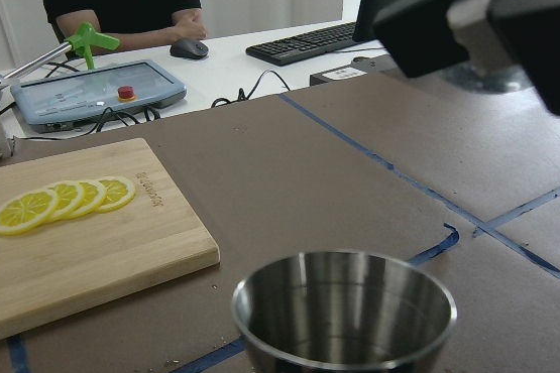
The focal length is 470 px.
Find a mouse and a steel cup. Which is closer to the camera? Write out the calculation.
Mouse: pixel (187, 47), depth ≈ 119.8 cm
Steel cup: pixel (346, 330), depth ≈ 14.7 cm
Comparison: 14.7 < 119.8
Closer to the camera: steel cup
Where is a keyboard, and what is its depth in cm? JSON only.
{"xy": [319, 42], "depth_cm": 127.8}
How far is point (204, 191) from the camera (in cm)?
49.6
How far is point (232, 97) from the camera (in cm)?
99.2
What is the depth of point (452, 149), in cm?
58.5
